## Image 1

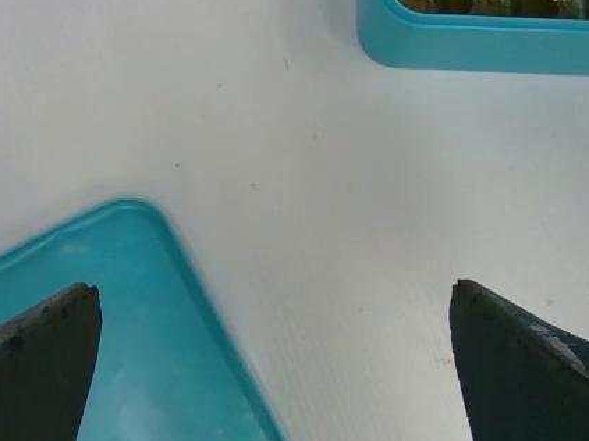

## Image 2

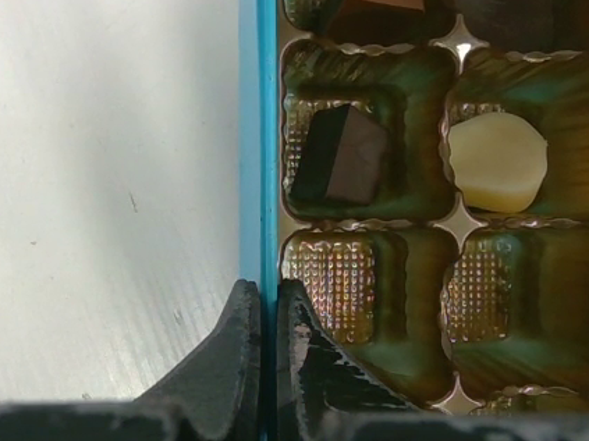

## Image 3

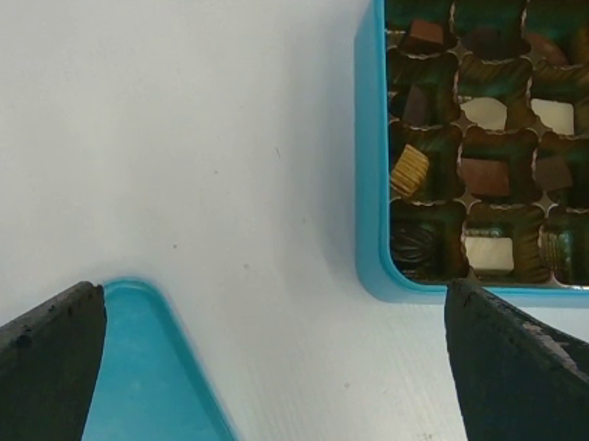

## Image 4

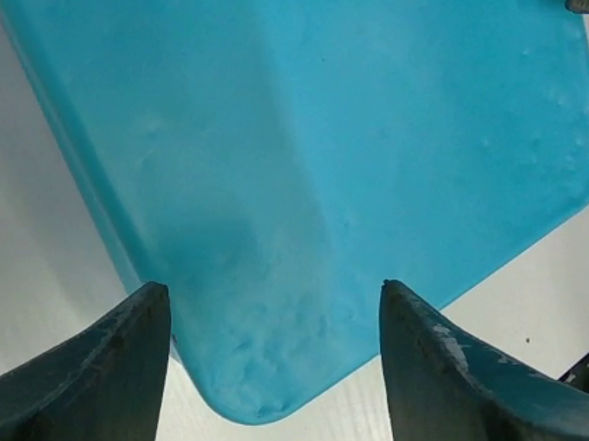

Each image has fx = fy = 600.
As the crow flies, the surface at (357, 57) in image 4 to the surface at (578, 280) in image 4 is 0.272 m.
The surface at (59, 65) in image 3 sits 0.357 m from the camera.
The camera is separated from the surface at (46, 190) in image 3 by 0.340 m.
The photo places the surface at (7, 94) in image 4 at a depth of 0.188 m.
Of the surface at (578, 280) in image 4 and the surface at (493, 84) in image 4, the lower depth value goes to the surface at (493, 84) in image 4.
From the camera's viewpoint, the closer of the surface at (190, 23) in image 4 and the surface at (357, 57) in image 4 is the surface at (190, 23) in image 4.
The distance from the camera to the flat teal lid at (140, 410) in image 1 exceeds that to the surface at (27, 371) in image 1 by 0.199 m.
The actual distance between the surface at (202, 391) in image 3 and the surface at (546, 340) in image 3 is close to 0.250 m.
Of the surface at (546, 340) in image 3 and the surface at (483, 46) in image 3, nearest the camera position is the surface at (546, 340) in image 3.
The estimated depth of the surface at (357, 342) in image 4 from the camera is 0.194 m.
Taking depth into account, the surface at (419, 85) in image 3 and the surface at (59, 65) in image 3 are 0.213 m apart.
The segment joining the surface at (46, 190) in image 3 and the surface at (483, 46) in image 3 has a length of 0.267 m.
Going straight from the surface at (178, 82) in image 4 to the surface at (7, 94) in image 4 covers 0.071 m.
